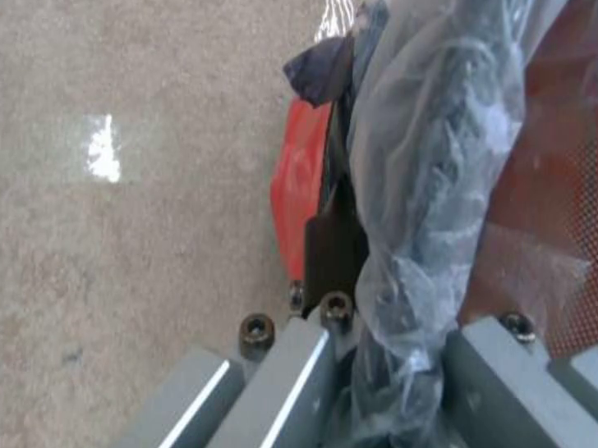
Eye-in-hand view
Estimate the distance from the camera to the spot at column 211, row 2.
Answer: 349mm.
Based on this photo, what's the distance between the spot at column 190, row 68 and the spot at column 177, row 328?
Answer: That's roughly 173mm.
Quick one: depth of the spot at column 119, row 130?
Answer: 341mm.
